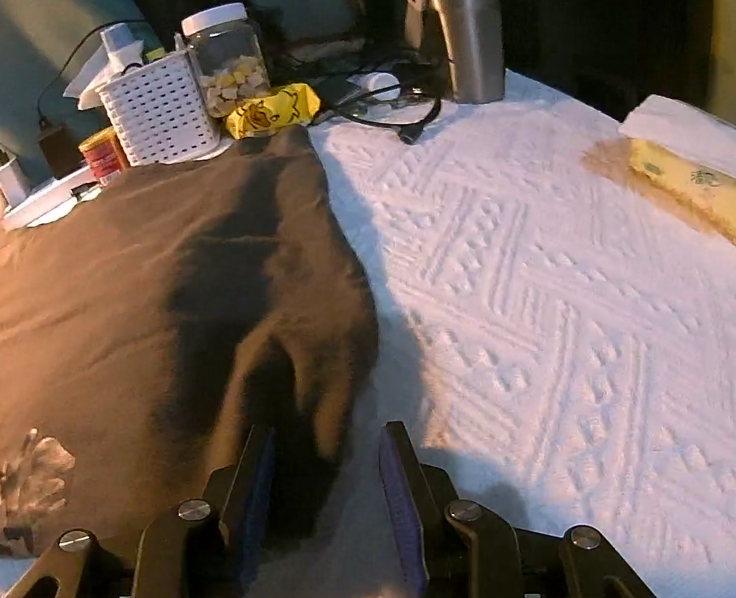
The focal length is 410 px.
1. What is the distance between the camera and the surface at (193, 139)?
36.6 cm.
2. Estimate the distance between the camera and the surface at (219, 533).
6.9 cm from the camera.
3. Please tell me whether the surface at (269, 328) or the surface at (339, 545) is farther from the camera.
The surface at (269, 328) is the more distant one.
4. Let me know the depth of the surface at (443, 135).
Its depth is about 30.7 cm.
